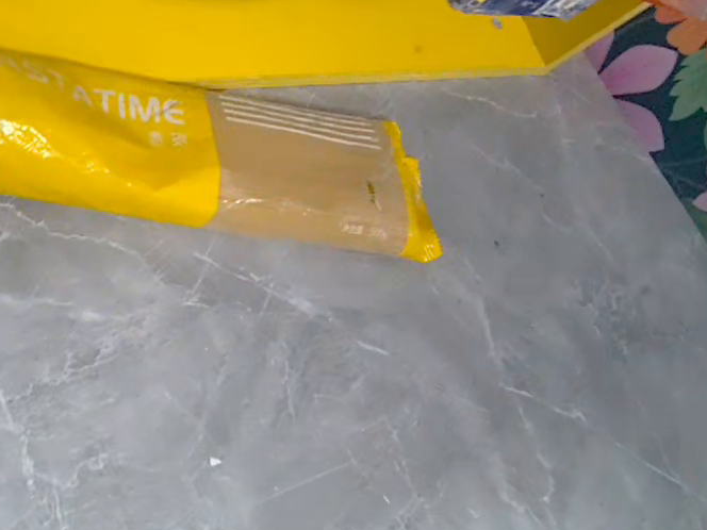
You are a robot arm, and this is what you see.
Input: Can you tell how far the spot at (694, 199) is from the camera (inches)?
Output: Approximately 29.2 in.
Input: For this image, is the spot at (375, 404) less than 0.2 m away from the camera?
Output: No.
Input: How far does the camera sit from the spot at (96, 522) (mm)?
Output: Approximately 320 mm.
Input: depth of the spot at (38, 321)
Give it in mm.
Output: Approximately 328 mm.
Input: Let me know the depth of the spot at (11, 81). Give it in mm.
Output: Approximately 301 mm.
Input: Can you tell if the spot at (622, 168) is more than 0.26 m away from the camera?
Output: Yes.
